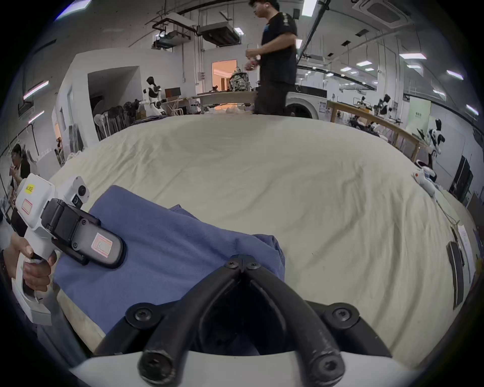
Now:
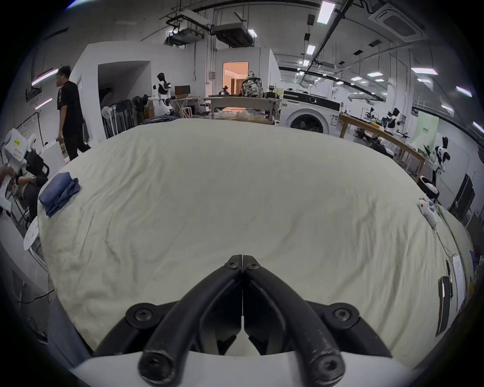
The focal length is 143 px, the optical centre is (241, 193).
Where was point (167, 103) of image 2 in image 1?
[158, 106]
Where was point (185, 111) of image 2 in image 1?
[177, 113]
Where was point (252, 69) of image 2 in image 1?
[239, 65]
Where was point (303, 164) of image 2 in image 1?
[286, 140]
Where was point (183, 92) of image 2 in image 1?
[173, 94]
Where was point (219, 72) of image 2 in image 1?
[208, 72]
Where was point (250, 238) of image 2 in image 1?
[224, 197]
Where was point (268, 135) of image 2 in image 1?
[253, 121]
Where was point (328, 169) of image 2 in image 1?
[311, 143]
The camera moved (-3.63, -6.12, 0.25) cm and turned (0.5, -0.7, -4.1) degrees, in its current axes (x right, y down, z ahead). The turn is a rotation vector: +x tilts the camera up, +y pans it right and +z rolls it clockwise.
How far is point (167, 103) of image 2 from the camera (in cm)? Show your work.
Same point in image 1: (158, 106)
Lens distortion: too large to triangulate
Depth by eye ~ 295.0 cm
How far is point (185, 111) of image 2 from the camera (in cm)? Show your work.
Same point in image 1: (177, 113)
Lens distortion: too large to triangulate
Depth by eye ~ 374.5 cm
